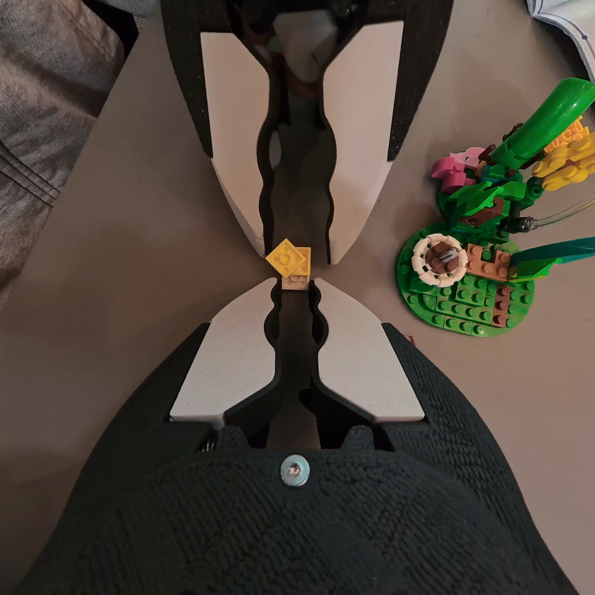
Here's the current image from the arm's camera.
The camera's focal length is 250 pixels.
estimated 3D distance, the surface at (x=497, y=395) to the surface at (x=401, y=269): 8.9 cm
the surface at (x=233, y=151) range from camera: 10.9 cm
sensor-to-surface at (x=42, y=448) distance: 13.6 cm
